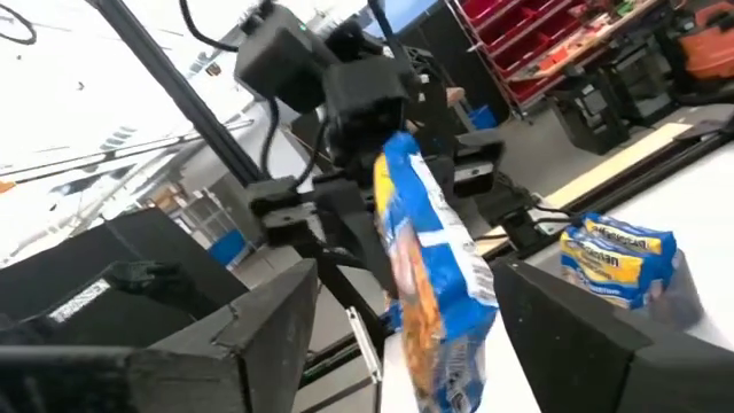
viewer distance to the spot at [67, 73] (feet) = 9.9
the packet at [436, 275] or the spot at [598, 24] nearer camera = packet at [436, 275]
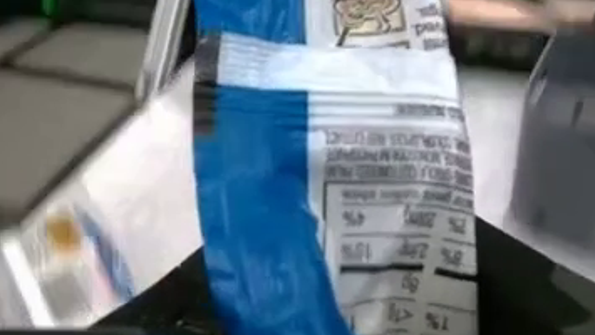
viewer distance to the packet at [329, 139] (feet) = 0.2
the spot at [250, 76] or the spot at [109, 237] nearer camera = spot at [250, 76]
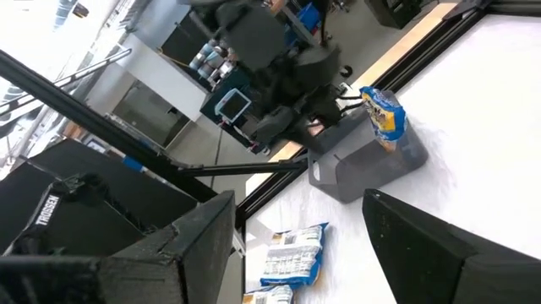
viewer distance to the blue-and-yellow packet at [384, 114] (feet) = 1.4
the spot at [106, 67] or the spot at [265, 76] nearer camera = spot at [265, 76]
